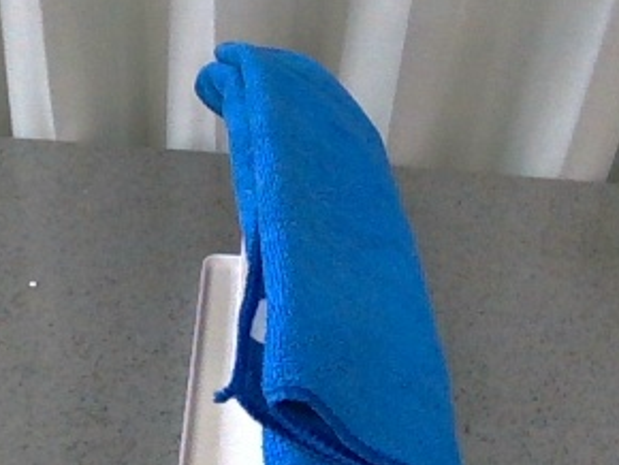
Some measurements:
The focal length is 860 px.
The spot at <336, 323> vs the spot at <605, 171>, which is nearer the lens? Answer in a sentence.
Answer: In the depth comparison of the spot at <336, 323> and the spot at <605, 171>, the closer one is the spot at <336, 323>.
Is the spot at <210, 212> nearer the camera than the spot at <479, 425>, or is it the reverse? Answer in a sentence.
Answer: Checking the spot at <210, 212> against the spot at <479, 425>, the one with less depth is the spot at <479, 425>.
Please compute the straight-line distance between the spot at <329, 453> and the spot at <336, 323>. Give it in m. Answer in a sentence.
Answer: The distance separating the spot at <329, 453> and the spot at <336, 323> is roughly 0.052 m.
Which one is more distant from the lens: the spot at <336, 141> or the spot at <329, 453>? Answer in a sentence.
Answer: Measured from the camera, the farther of the spot at <336, 141> and the spot at <329, 453> is the spot at <336, 141>.
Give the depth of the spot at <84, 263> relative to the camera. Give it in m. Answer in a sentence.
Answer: The spot at <84, 263> is at a depth of 0.582 m.
